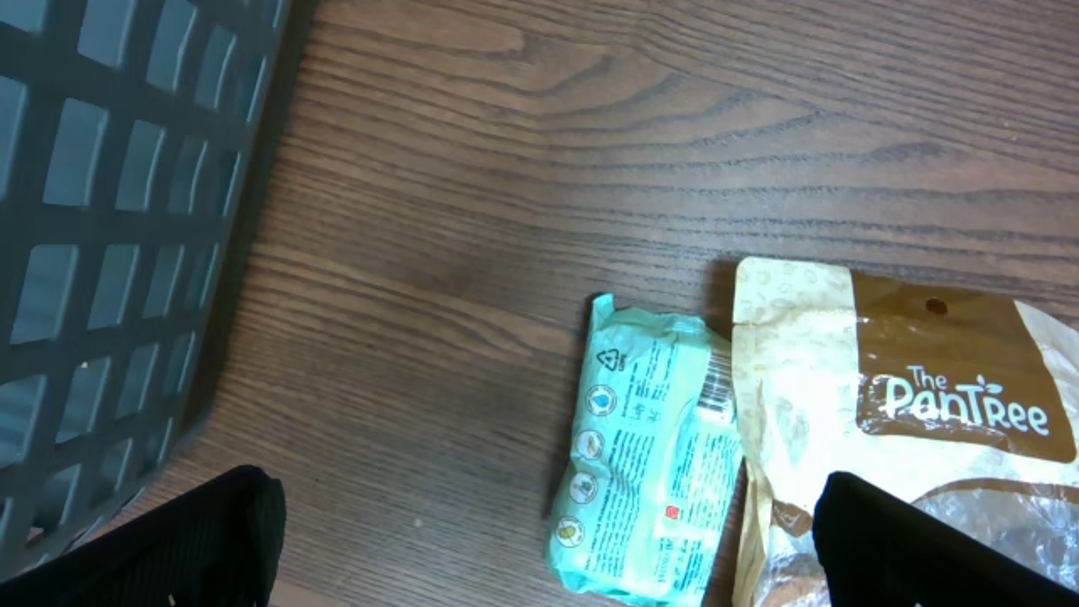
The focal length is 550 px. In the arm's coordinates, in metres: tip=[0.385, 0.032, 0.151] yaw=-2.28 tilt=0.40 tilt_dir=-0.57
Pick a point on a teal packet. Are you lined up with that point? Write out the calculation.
Teal packet: at (646, 491)
Spot straight below the gripper: (559, 359)
Gap right in the image ≈ 0.037 m
Gap up in the image ≈ -0.050 m
Image right, in the arm's axes = (cos(yaw), sin(yaw)) = (cos(-2.28), sin(-2.28)) = (-0.651, -0.759)
Image up, in the arm's axes = (-sin(yaw), cos(yaw)) = (0.759, -0.651)
Move = gap right × image right + gap up × image up = 0.037 × (-0.651, -0.759) + (-0.050) × (0.759, -0.651) = (-0.062, 0.004) m
New position = tip + move = (0.385, 0.032) + (-0.062, 0.004) = (0.323, 0.036) m
Length of the move = √((-0.062)² + 0.004²) = 0.062 m
Lined up (within 0.02 m)? 0.062 ≥ 0.02, so no
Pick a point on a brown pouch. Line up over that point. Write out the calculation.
Brown pouch: at (907, 380)
Spot straight below the gripper: (559, 359)
Gap right in the image ≈ 0.127 m
Gap up in the image ≈ 0.002 m
Image right, in the arm's axes = (cos(yaw), sin(yaw)) = (cos(-2.28), sin(-2.28)) = (-0.651, -0.759)
Image up, in the arm's axes = (-sin(yaw), cos(yaw)) = (0.759, -0.651)
Move = gap right × image right + gap up × image up = 0.127 × (-0.651, -0.759) + 0.002 × (0.759, -0.651) = (-0.081, -0.098) m
New position = tip + move = (0.385, 0.032) + (-0.081, -0.098) = (0.304, -0.066) m
Length of the move = √((-0.081)² + (-0.098)²) = 0.127 m
Already lined up (within 0.02 m)? 0.127 ≥ 0.02, so no
